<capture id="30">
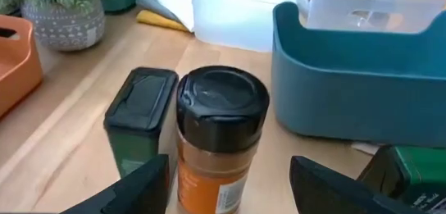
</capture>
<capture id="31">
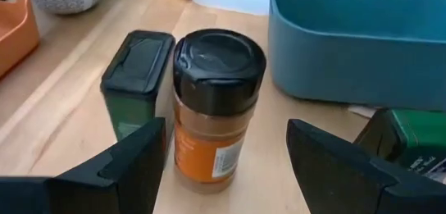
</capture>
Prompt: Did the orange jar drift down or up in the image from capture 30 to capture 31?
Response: up

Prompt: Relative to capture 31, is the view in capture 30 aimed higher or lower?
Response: higher

